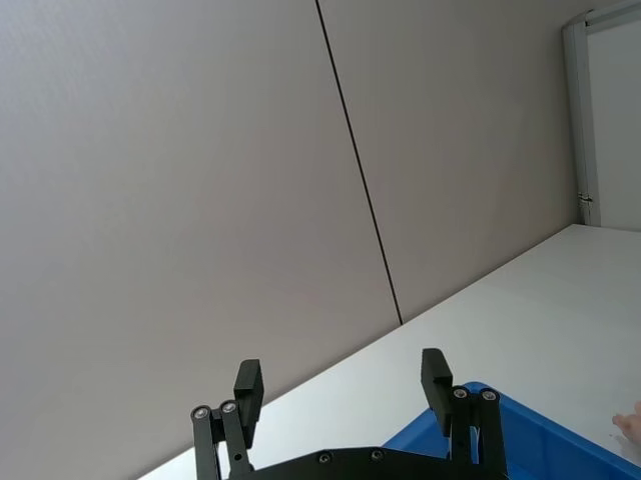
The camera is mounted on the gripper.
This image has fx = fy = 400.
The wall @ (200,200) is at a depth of 45 centimeters.
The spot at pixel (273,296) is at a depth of 51 centimeters.
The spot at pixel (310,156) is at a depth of 51 centimeters.
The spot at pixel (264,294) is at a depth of 51 centimeters.
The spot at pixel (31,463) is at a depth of 42 centimeters.
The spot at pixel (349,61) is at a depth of 51 centimeters.
